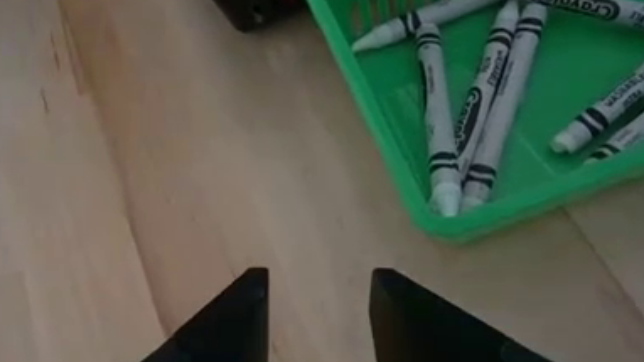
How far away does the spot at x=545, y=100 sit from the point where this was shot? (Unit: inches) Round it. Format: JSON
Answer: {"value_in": 8}
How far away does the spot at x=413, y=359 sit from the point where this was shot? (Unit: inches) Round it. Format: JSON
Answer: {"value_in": 3}
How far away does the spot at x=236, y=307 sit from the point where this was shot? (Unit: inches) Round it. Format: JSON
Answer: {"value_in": 3}
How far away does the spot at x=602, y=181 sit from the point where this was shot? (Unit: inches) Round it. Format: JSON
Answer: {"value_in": 5}
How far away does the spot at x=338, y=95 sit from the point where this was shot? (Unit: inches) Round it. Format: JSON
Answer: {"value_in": 8}
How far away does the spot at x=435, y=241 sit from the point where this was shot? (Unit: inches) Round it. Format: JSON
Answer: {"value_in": 7}
